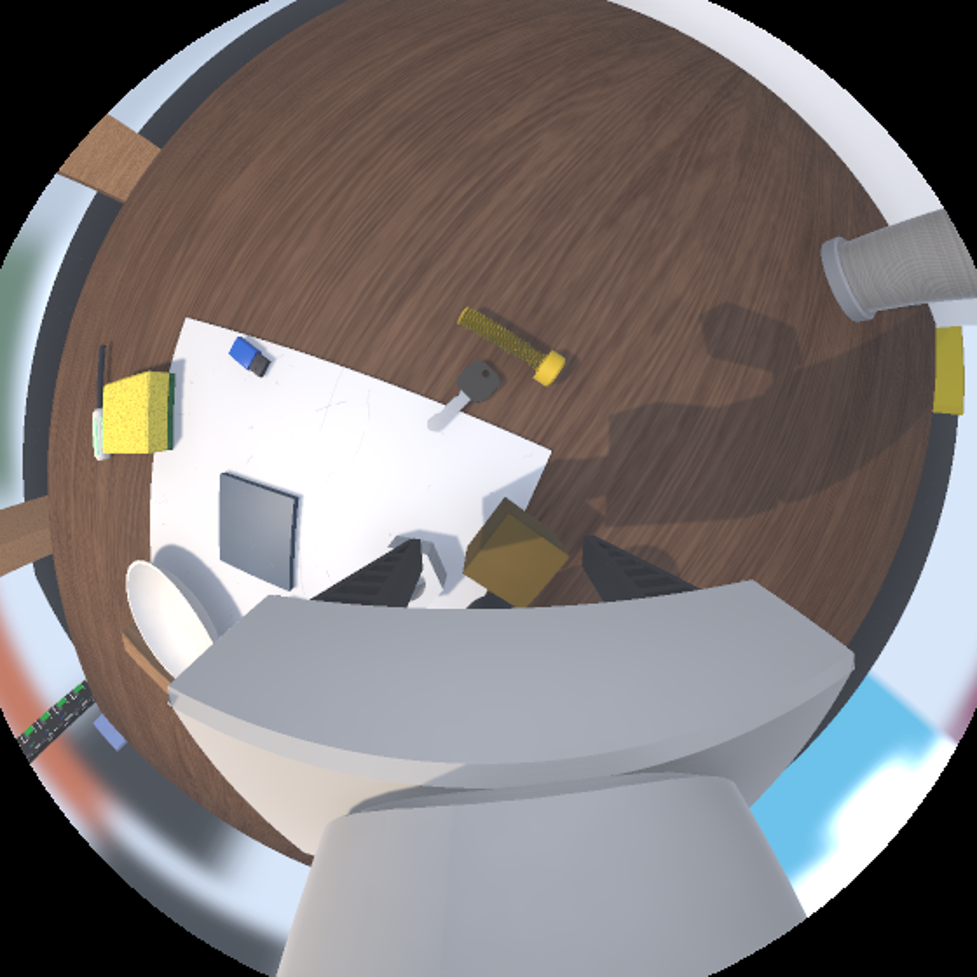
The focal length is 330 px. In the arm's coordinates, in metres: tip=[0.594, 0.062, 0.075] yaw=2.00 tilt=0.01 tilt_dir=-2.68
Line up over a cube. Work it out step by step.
Cube: at (513, 555)
Where the gripper would land: (502, 548)
Gap right in the image ≈ 0.005 m
Gap up in the image ≈ -0.003 m
Image right, in the arm's axes = (cos(yaw), sin(yaw)) = (cos(2.00), sin(2.00)) = (-0.416, 0.909)
Image up, in the arm's axes = (-sin(yaw), cos(yaw)) = (-0.909, -0.416)
Move = gap right × image right + gap up × image up = 0.005 × (-0.416, 0.909) + (-0.003) × (-0.909, -0.416) = (0.001, 0.006) m
Goal = tip + move = (0.594, 0.062) + (0.001, 0.006) = (0.595, 0.068) m
Length of the move = √(0.001² + 0.006²) = 0.006 m
Already lined up (within 0.02 m)? 0.006 < 0.02, so yes
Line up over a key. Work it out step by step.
Key: at (468, 393)
Where the gripper would land: (502, 548)
Gap right in the image ≈ -0.016 m
Gap up in the image ≈ 0.075 m
Image right, in the arm's axes = (cos(yaw), sin(yaw)) = (cos(2.00), sin(2.00)) = (-0.416, 0.909)
Image up, in the arm's axes = (-sin(yaw), cos(yaw)) = (-0.909, -0.416)
Move = gap right × image right + gap up × image up = -0.016 × (-0.416, 0.909) + 0.075 × (-0.909, -0.416) = (-0.062, -0.046) m
Goal = tip + move = (0.594, 0.062) + (-0.062, -0.046) = (0.532, 0.016) m
Length of the move = √((-0.062)² + (-0.046)²) = 0.077 m
Already lined up (within 0.02 m)? 0.077 ≥ 0.02, so no
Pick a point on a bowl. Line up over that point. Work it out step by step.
Bowl: at (168, 616)
Where the gripper would land: (502, 548)
Gap right in the image ≈ -0.332 m
Gap up in the image ≈ -0.105 m
Image right, in the arm's axes = (cos(yaw), sin(yaw)) = (cos(2.00), sin(2.00)) = (-0.416, 0.909)
Image up, in the arm's axes = (-sin(yaw), cos(yaw)) = (-0.909, -0.416)
Move = gap right × image right + gap up × image up = -0.332 × (-0.416, 0.909) + (-0.105) × (-0.909, -0.416) = (0.234, -0.258) m
Goal = tip + move = (0.594, 0.062) + (0.234, -0.258) = (0.828, -0.196) m
Length of the move = √(0.234² + (-0.258)²) = 0.348 m
Already lined up (within 0.02 m)? 0.348 ≥ 0.02, so no
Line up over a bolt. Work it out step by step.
Bolt: at (513, 346)
Where the gripper would land: (502, 548)
Gap right in the image ≈ 0.008 m
Gap up in the image ≈ 0.099 m
Image right, in the arm's axes = (cos(yaw), sin(yaw)) = (cos(2.00), sin(2.00)) = (-0.416, 0.909)
Image up, in the arm's axes = (-sin(yaw), cos(yaw)) = (-0.909, -0.416)
Move = gap right × image right + gap up × image up = 0.008 × (-0.416, 0.909) + 0.099 × (-0.909, -0.416) = (-0.093, -0.034) m
Goal = tip + move = (0.594, 0.062) + (-0.093, -0.034) = (0.501, 0.028) m
Length of the move = √((-0.093)² + (-0.034)²) = 0.099 m
Already lined up (within 0.02 m)? 0.099 ≥ 0.02, so no
